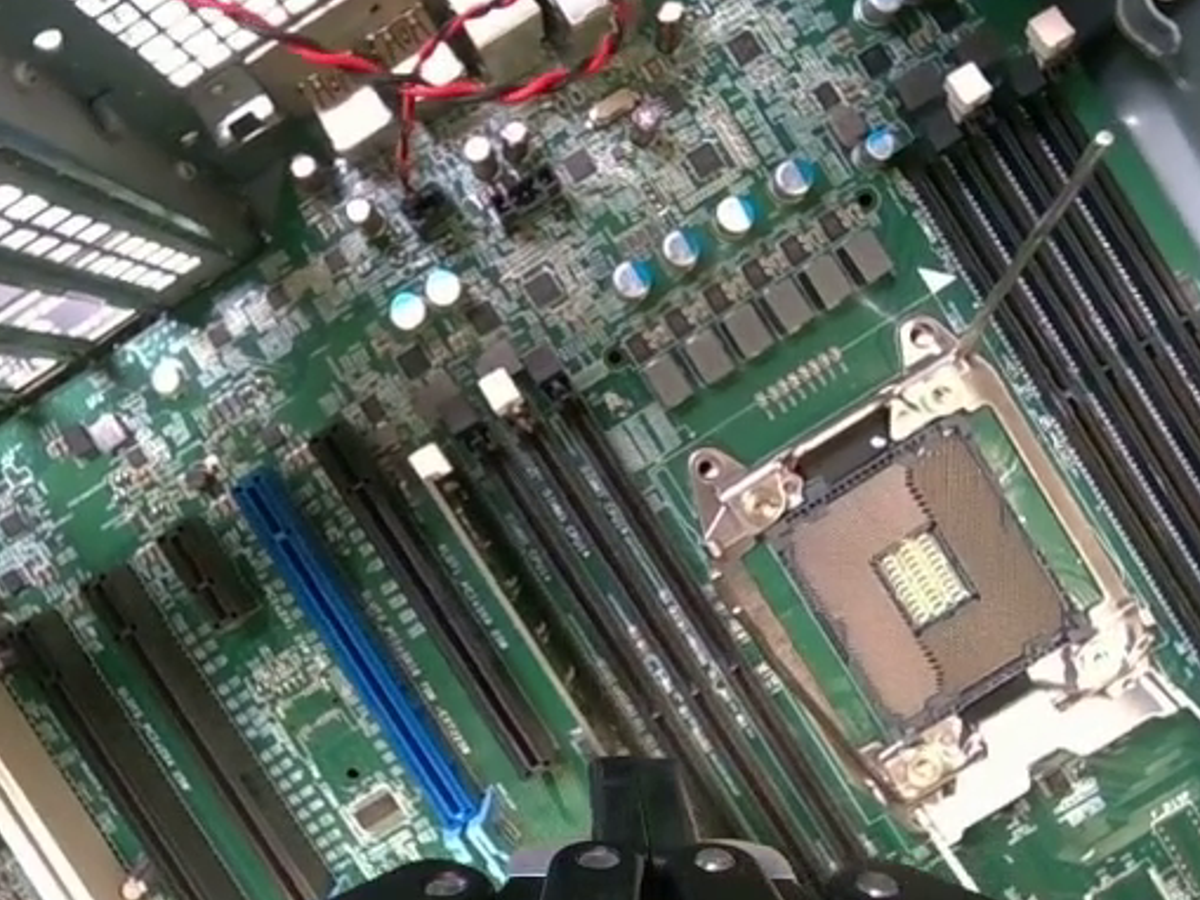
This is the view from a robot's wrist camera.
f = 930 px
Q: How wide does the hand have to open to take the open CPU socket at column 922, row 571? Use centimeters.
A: 7.9 cm.
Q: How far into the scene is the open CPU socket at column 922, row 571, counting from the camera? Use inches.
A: 8.3 in.
